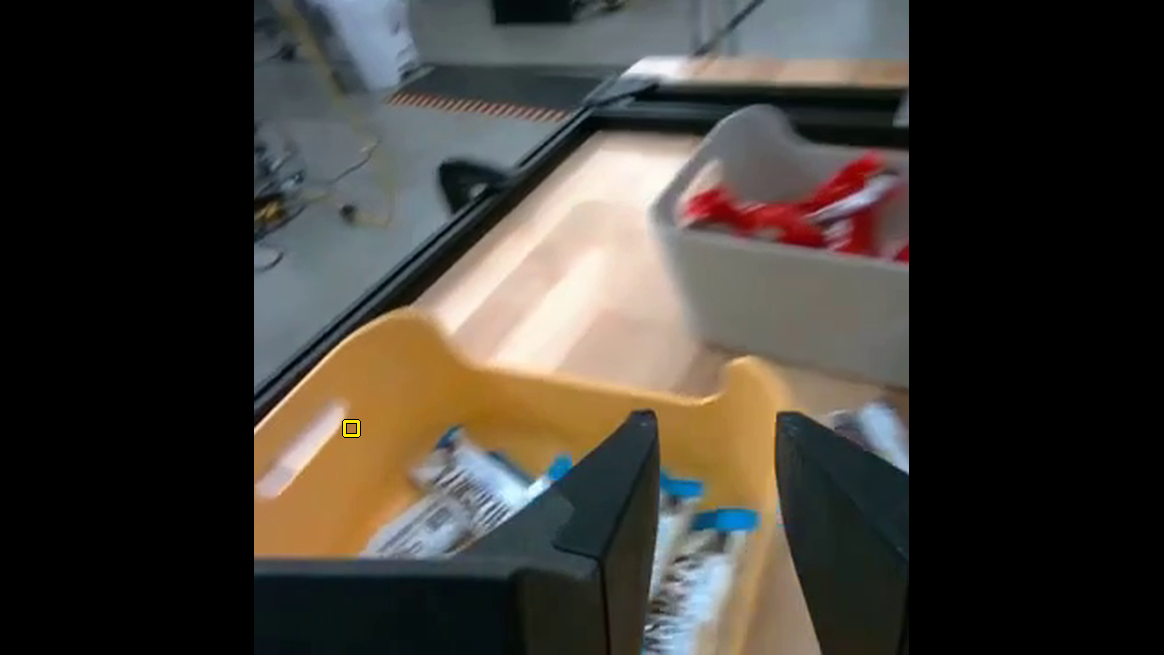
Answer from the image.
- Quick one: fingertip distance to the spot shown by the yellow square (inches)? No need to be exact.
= 9
